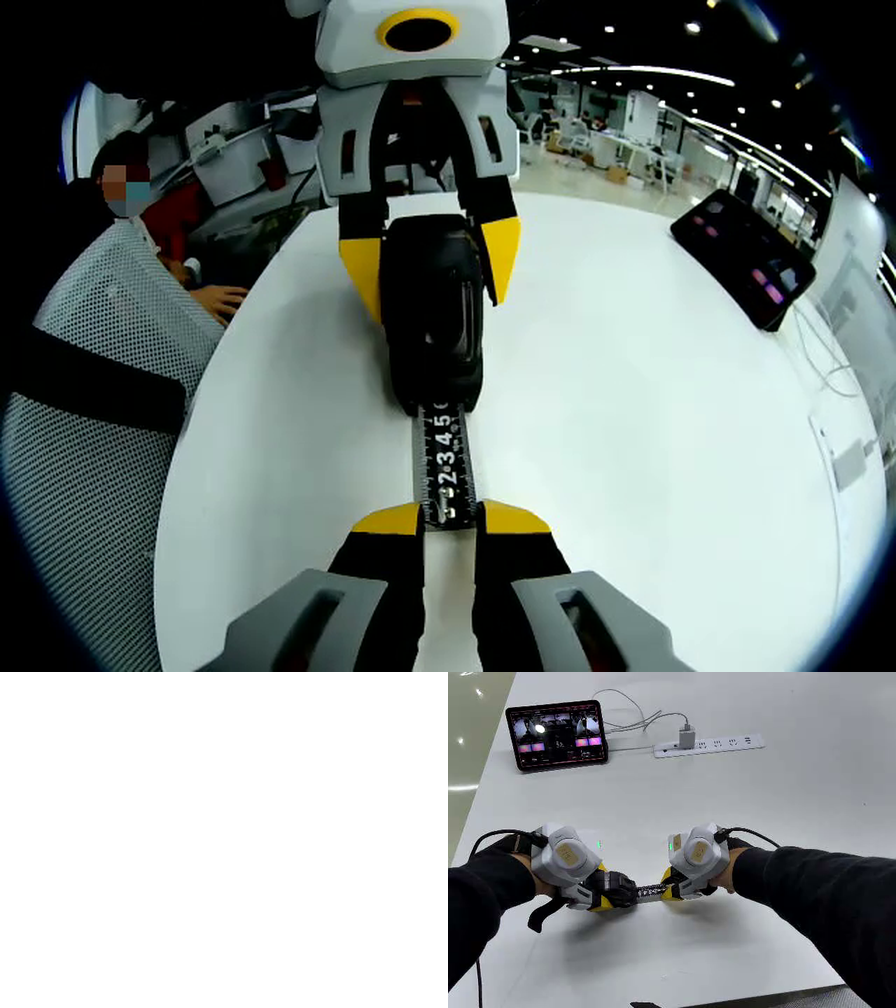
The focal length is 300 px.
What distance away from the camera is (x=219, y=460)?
13.7cm

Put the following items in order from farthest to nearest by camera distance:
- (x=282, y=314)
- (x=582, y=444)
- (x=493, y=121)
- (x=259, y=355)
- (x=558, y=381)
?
(x=282, y=314) > (x=259, y=355) > (x=558, y=381) > (x=582, y=444) > (x=493, y=121)

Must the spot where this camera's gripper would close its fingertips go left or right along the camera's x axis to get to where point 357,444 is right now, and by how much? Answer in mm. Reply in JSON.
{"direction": "left", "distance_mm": 54}

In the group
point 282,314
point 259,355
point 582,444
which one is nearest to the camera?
point 582,444

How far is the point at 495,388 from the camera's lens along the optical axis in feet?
0.55

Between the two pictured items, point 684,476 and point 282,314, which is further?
point 282,314

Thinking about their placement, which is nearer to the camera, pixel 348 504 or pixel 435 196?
pixel 348 504

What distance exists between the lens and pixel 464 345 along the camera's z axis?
0.13 m

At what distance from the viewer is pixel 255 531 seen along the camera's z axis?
0.366 feet

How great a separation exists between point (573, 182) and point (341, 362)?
11.093ft

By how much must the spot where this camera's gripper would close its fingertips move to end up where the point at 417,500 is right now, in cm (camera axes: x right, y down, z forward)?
(-2.0, 0.6, 0.3)

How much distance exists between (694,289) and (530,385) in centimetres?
23.8

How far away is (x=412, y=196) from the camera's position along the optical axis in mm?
405

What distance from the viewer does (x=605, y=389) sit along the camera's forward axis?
162 millimetres

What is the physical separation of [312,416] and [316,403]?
1.0 centimetres

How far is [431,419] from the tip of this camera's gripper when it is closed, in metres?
0.04

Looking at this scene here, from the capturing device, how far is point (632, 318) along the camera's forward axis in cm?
20.1

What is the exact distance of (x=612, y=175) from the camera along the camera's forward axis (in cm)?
292.7

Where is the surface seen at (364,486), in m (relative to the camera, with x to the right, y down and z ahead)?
(-0.043, 0.064, 0.133)

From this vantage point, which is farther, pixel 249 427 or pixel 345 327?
pixel 345 327

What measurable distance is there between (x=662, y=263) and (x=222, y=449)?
1.436ft

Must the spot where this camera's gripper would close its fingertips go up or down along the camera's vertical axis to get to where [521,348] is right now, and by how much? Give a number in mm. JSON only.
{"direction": "up", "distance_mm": 68}

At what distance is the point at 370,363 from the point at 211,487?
5.40 inches

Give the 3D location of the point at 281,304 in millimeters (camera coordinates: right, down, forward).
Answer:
(-156, -48, 238)

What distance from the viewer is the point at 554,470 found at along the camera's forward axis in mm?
134

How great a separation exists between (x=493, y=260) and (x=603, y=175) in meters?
4.22

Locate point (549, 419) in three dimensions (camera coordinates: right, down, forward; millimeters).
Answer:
(54, 34, 153)
